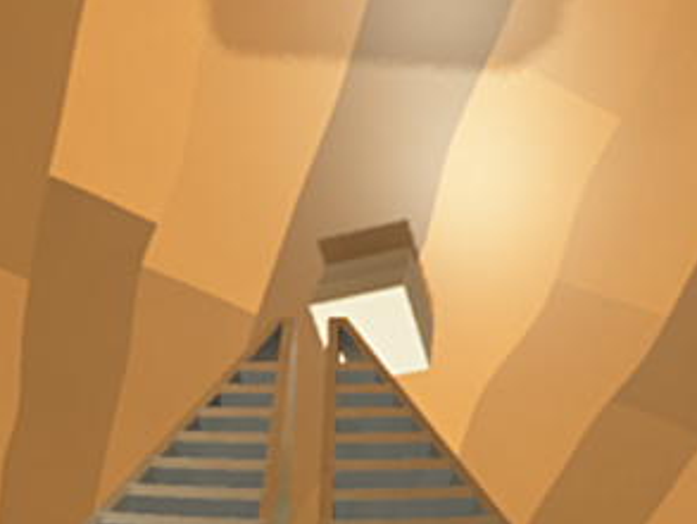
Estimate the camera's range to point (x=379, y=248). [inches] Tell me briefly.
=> The camera is separated from point (x=379, y=248) by 12 inches.
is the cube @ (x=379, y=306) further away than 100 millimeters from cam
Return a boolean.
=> true
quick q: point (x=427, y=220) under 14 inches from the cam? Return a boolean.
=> true
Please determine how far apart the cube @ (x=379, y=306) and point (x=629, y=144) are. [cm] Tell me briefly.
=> The Euclidean distance from the cube @ (x=379, y=306) to point (x=629, y=144) measures 10 centimeters.
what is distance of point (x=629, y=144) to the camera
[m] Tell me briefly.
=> Point (x=629, y=144) is at a depth of 0.27 meters.
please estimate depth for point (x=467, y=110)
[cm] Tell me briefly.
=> Seen from the camera, point (x=467, y=110) lies at a depth of 27 centimeters.
